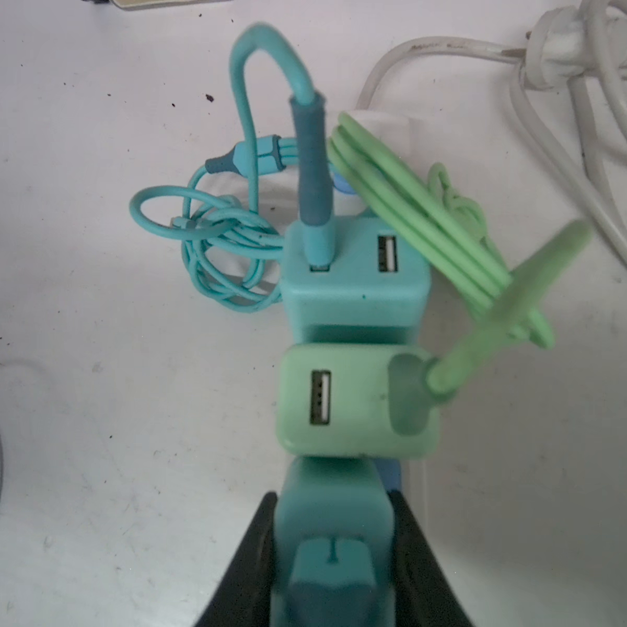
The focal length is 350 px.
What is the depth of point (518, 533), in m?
0.13
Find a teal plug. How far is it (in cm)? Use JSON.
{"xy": [333, 536], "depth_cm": 7.4}
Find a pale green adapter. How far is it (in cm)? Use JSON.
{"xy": [353, 403], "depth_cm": 8.4}
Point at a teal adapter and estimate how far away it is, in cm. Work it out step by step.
Location: (353, 283)
Edges: (281, 275), (431, 278)
Size in the image = sqrt((431 - 281)**2 + (278 - 275)**2) = 150 px
True size ~ 3.9 cm
Distance from the camera = focal length * true size / size in the image = 350 * 3.9 / 150 = 9.1 cm
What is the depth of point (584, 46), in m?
0.17
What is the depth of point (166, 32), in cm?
19.9
